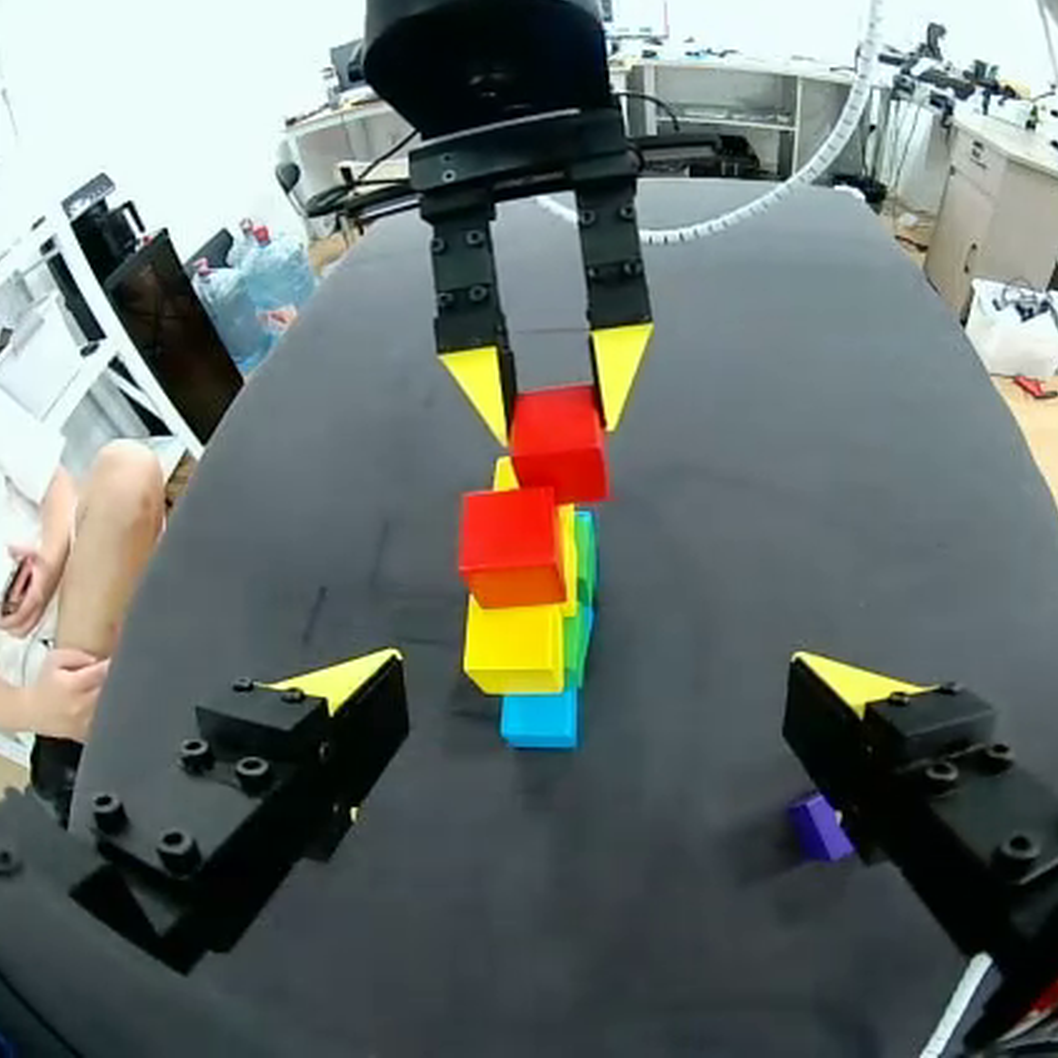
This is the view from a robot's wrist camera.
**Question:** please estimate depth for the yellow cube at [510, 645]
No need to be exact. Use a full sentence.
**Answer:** The yellow cube at [510, 645] is at a depth of 17 centimeters.

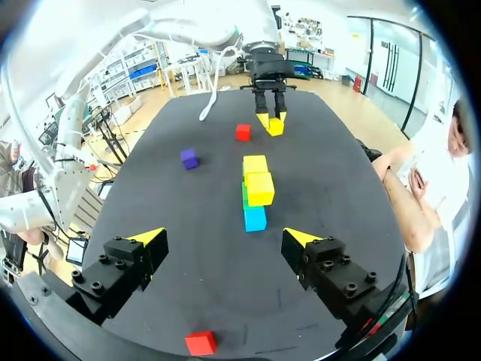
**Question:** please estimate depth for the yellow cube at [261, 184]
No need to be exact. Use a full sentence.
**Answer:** The yellow cube at [261, 184] is at a depth of 19 centimeters.

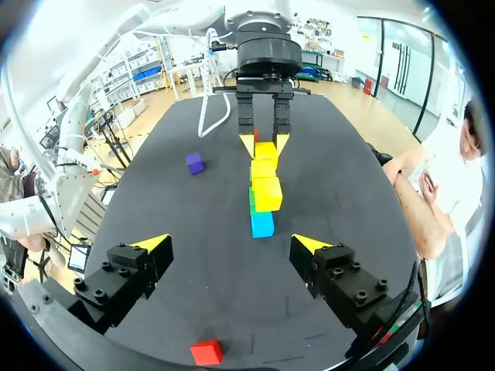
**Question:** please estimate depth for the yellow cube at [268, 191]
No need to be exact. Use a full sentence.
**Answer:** The yellow cube at [268, 191] is at a depth of 18 centimeters.

